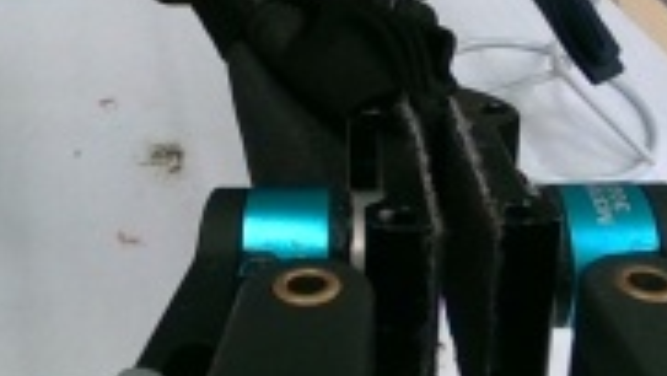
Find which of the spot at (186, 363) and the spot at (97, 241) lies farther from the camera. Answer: The spot at (97, 241), by depth.
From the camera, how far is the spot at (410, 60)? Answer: Roughly 11.1 centimeters from the viewpoint.
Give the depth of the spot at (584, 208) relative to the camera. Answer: 8.3 centimeters from the camera.
